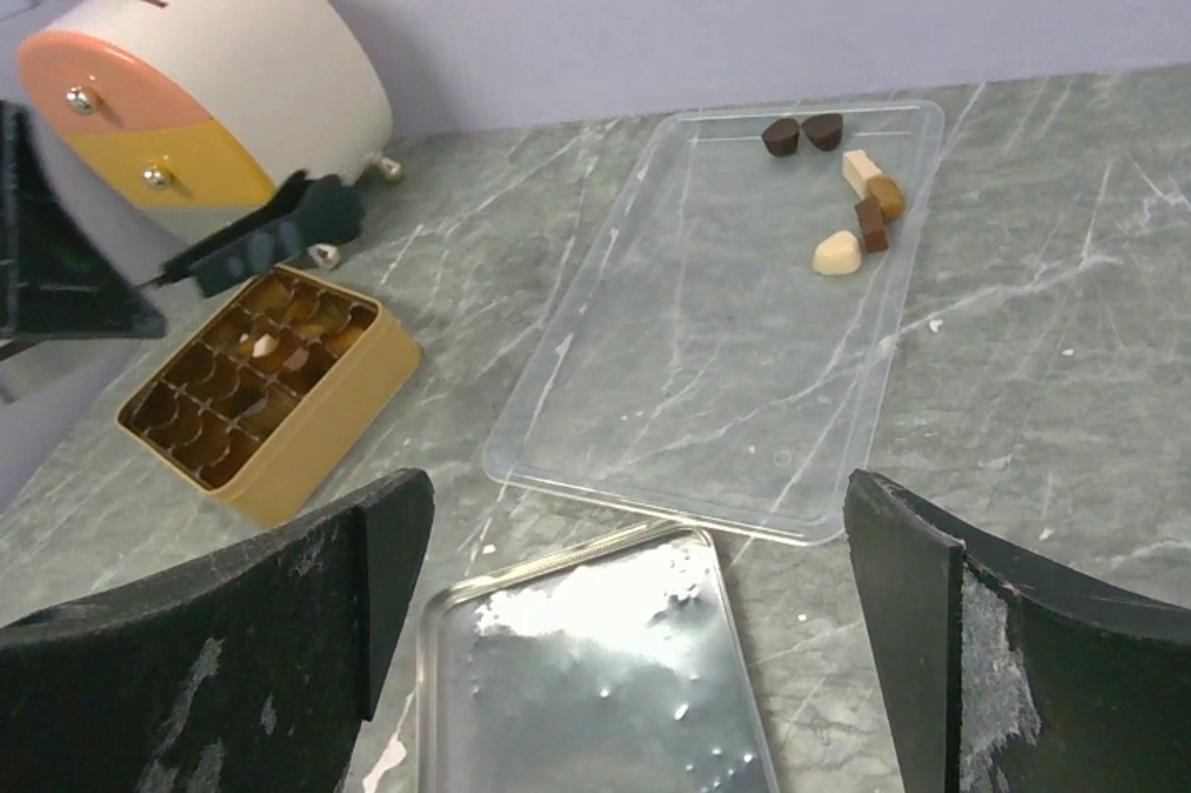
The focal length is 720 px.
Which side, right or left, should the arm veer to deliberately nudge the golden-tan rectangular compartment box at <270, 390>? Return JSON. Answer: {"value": "left"}
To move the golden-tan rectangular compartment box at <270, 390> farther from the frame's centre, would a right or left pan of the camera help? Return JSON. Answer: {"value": "right"}
